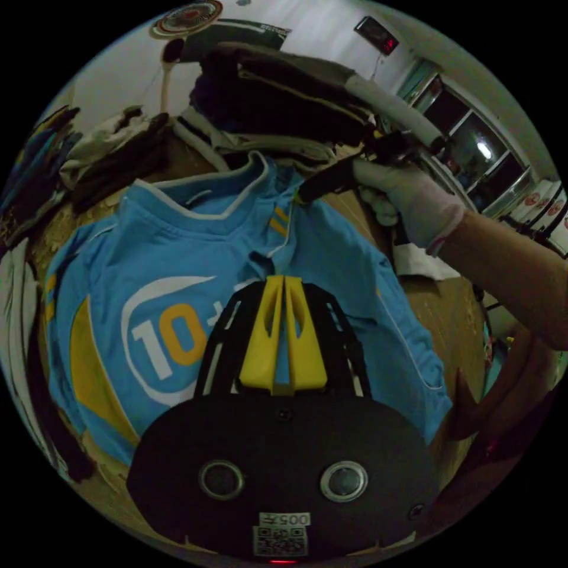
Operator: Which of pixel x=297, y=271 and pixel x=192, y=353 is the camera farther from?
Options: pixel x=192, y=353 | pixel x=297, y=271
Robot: pixel x=297, y=271
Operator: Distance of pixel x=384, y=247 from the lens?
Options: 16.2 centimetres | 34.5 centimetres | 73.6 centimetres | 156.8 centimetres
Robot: 34.5 centimetres
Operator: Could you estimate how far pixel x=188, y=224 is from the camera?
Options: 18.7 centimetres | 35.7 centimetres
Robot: 18.7 centimetres
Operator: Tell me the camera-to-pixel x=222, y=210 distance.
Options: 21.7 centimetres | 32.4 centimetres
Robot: 21.7 centimetres
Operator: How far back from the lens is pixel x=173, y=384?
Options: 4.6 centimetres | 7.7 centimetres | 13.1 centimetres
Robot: 13.1 centimetres
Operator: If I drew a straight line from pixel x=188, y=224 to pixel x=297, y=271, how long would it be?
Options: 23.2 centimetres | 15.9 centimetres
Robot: 15.9 centimetres
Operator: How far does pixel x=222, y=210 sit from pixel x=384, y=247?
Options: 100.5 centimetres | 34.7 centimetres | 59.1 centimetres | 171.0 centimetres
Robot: 34.7 centimetres
